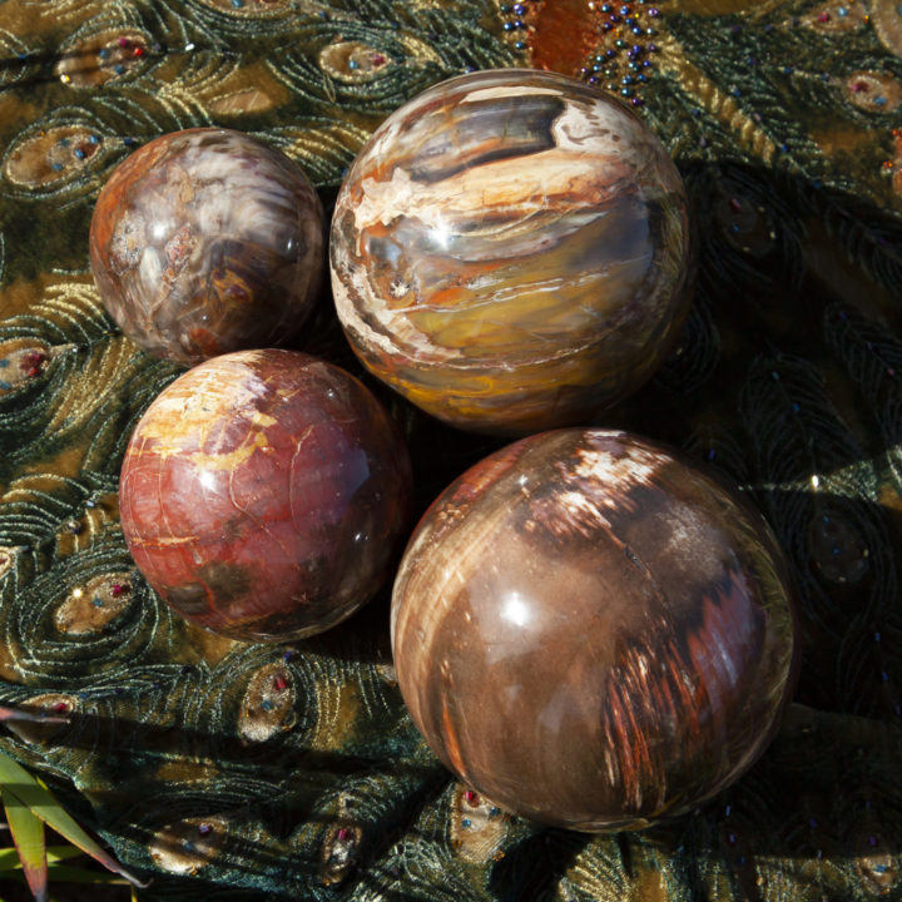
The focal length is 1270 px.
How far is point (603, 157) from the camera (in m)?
0.351
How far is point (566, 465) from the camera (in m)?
0.346
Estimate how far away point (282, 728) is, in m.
0.403
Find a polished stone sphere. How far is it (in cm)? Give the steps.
Location: (595, 632)
Edge pixels: (415, 534), (772, 733)
Size in the image = sqrt((772 - 415)^2 + (733 - 534)^2) = 409 px
True size: about 10.7 cm
Distance = focal length * true size / size in the image = 1270 * 10.7 / 409 = 33.2 cm
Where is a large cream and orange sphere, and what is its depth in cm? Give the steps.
Location: (511, 252)
Edge pixels: (451, 422), (574, 82)
Size in the image = sqrt((574 - 451)^2 + (422 - 82)^2) = 362 px
True size: about 10.1 cm
Distance = focal length * true size / size in the image = 1270 * 10.1 / 362 = 35.4 cm
